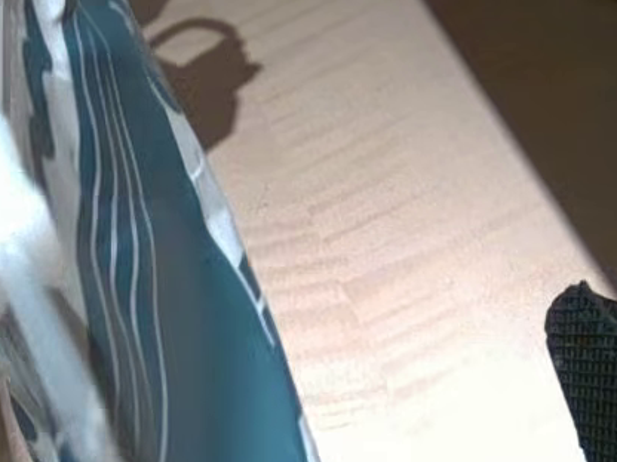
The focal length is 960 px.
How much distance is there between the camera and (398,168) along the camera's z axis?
0.371 m

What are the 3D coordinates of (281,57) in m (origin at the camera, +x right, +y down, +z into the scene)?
(-0.013, -0.072, 0.412)

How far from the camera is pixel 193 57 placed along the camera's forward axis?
41.6cm

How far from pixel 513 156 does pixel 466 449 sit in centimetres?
11.9

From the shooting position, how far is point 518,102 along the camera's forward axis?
386 mm

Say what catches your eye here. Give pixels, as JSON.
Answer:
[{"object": "bag", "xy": [165, 385]}]

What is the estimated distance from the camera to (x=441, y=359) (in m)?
0.320

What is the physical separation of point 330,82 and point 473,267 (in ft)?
0.342

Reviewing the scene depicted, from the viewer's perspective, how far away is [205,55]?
1.362 ft

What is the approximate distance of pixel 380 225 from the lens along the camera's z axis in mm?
356

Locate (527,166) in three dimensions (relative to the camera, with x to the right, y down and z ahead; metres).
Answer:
(0.075, -0.022, 0.367)

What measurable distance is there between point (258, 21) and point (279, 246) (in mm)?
120

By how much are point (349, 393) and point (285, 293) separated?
0.045 metres

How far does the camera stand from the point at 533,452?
29.9 cm

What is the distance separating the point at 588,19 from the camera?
41.1 centimetres
